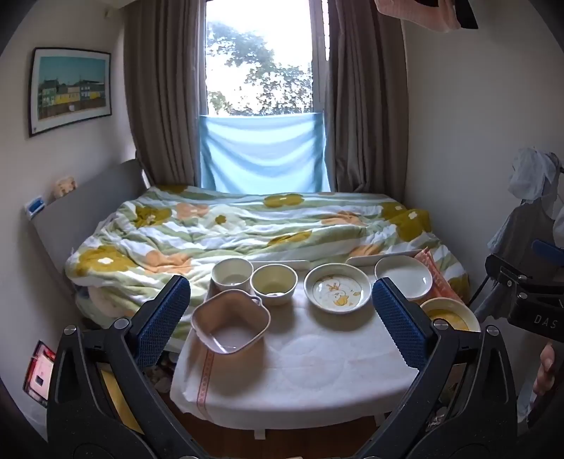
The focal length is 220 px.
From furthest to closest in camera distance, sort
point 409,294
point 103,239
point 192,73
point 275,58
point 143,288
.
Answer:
point 275,58, point 192,73, point 103,239, point 143,288, point 409,294

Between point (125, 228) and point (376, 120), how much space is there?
1783 mm

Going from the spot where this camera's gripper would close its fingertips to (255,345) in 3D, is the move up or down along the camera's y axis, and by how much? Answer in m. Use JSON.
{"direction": "down", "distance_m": 0.241}

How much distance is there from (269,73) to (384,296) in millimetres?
1787

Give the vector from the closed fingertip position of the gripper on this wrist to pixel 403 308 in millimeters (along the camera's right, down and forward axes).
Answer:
(52, 5, -54)

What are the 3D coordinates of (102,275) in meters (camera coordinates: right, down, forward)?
(-0.697, 0.231, 0.602)

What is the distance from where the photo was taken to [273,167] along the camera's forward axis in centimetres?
174.0

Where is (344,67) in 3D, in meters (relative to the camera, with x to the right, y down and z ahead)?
(0.439, -1.041, 1.227)

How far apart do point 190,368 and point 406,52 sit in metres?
2.100

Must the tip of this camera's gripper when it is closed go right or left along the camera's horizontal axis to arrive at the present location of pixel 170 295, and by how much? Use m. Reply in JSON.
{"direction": "left", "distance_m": 0.054}

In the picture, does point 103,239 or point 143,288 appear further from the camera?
point 103,239

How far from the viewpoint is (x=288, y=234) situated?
1.092m

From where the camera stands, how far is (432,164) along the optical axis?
3.770ft

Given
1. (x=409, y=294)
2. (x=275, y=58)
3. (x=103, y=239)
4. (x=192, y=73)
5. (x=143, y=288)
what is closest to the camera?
(x=409, y=294)

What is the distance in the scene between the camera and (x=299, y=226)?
46.18 inches

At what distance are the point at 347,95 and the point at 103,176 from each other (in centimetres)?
175.9

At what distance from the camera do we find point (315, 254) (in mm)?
932

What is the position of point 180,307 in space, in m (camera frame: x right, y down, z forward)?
(-0.053, 0.047, 0.098)

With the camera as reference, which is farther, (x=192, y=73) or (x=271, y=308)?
(x=192, y=73)

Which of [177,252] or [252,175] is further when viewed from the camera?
[252,175]

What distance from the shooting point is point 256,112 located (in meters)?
1.581

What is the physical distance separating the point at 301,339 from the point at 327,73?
5.324 ft

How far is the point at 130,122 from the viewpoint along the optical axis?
4.133ft

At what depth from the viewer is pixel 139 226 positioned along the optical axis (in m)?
1.072

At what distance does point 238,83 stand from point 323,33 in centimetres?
80.0

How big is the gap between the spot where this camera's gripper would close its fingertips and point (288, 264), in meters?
0.492

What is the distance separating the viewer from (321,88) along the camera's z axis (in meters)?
1.460
